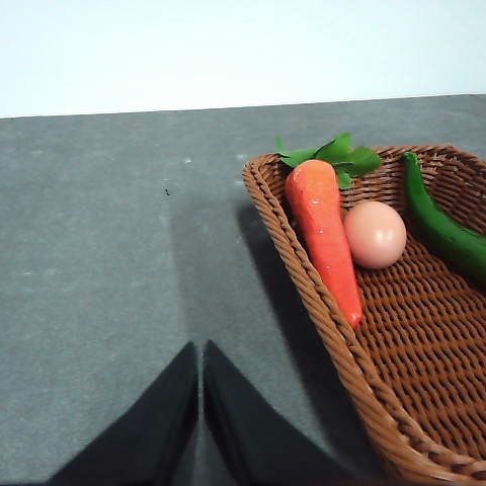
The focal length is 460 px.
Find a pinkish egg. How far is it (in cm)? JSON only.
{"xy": [375, 234], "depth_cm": 31.7}
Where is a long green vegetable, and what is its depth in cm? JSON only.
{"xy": [462, 243], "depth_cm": 32.1}
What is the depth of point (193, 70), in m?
0.683
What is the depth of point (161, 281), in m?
0.353
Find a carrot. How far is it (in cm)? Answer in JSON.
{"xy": [325, 228], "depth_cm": 31.8}
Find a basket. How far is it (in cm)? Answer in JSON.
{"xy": [416, 344], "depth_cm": 27.5}
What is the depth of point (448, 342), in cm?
27.6
